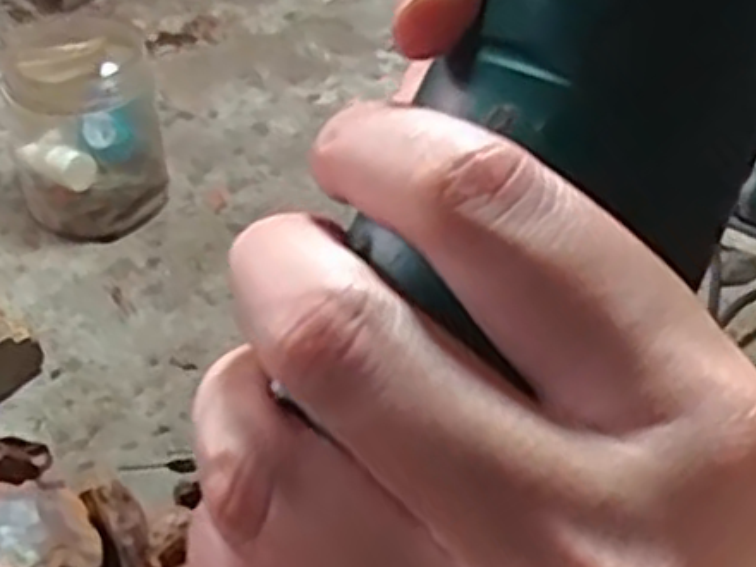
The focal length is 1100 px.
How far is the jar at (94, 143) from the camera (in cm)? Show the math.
Endpoints: (64, 14), (106, 242)
True size ≈ 15.5 cm
Size in the image = sqrt((106 - 64)^2 + (242 - 14)^2) = 232 px
Depth = focal length * true size / size in the image = 1100 * 15.5 / 232 = 73.5 cm
